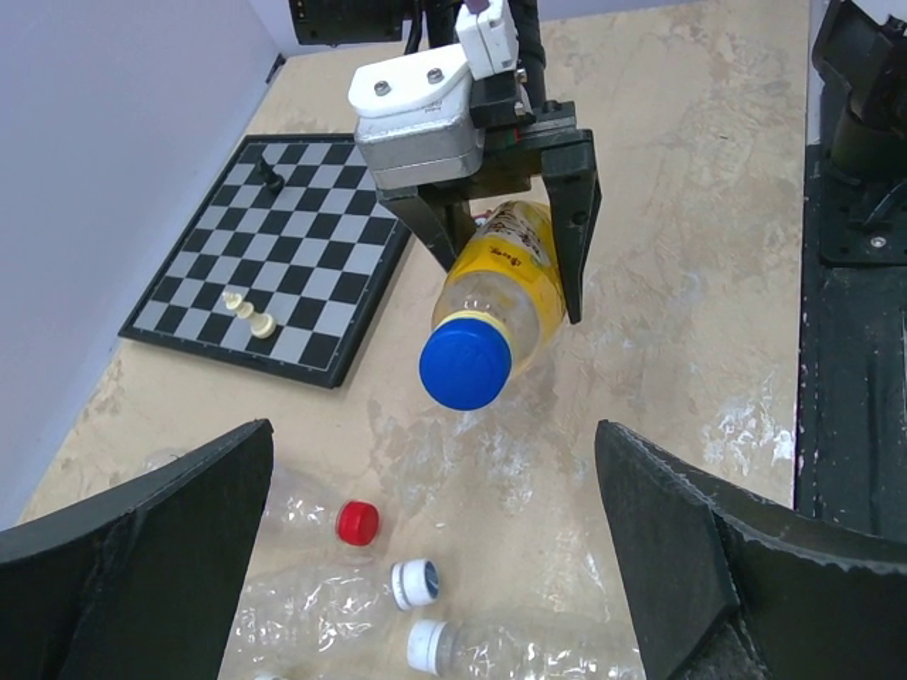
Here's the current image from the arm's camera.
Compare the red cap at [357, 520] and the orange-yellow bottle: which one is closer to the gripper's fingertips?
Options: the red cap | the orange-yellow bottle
the orange-yellow bottle
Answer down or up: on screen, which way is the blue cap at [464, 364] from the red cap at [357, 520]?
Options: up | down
up
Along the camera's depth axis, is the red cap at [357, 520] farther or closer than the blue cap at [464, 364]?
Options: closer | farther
farther
